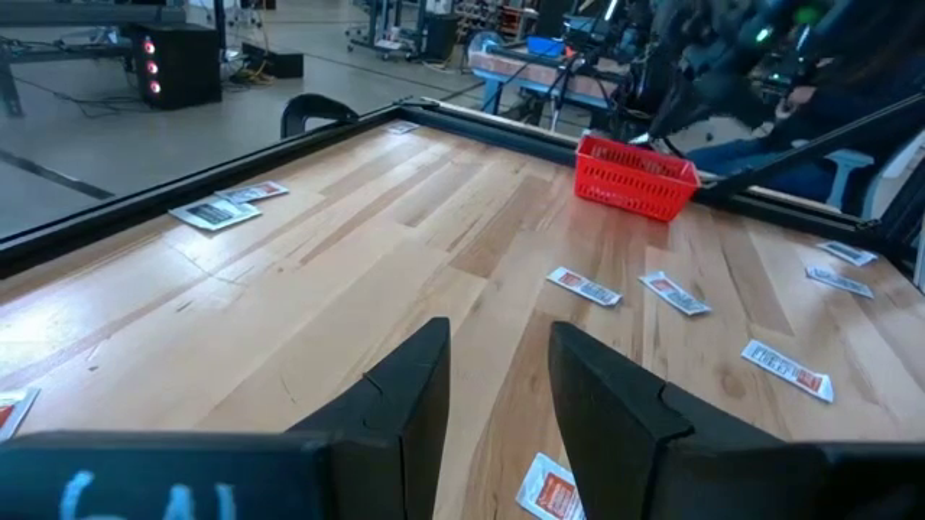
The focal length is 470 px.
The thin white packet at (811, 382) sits thirty-seven centimetres from the gripper's fingertips.
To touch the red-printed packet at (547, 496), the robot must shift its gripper three centimetres right, fourteen centimetres down and nine centimetres forward.
